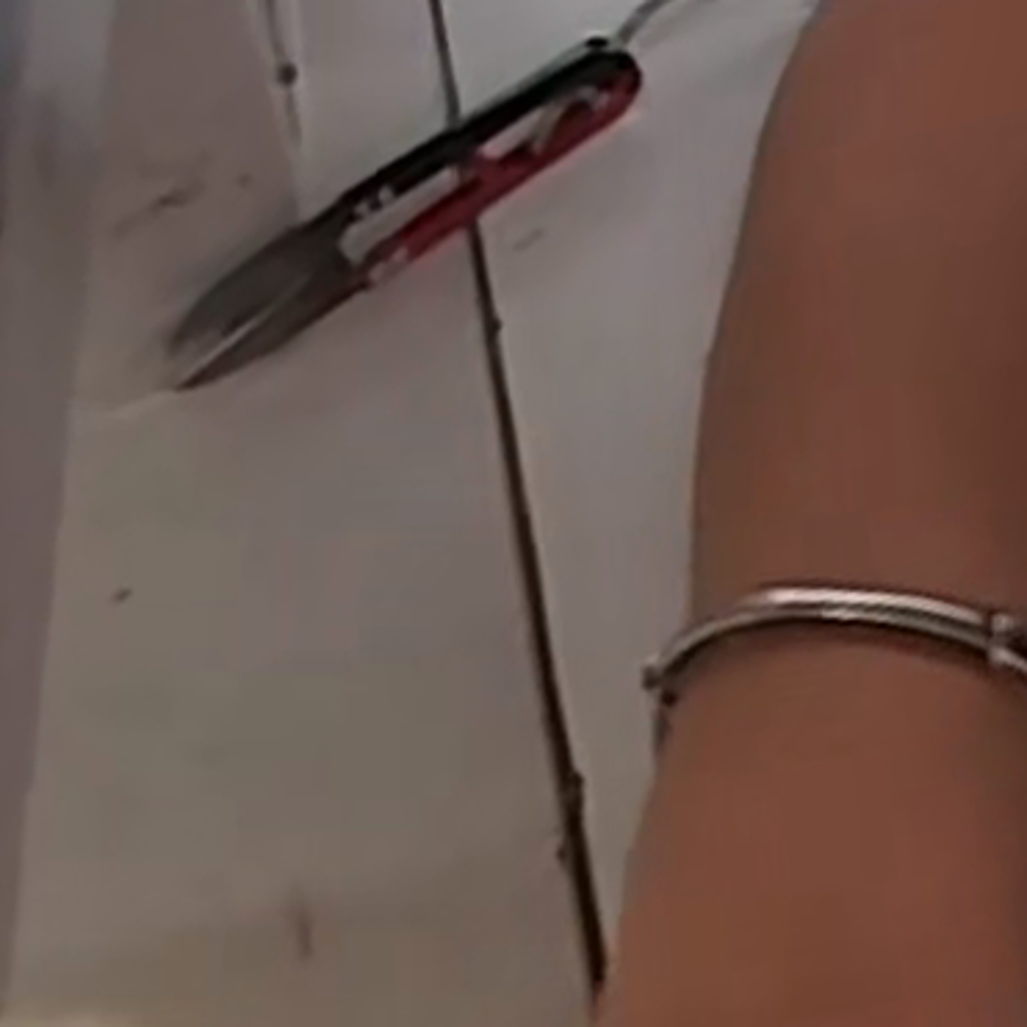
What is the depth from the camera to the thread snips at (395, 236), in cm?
41.0
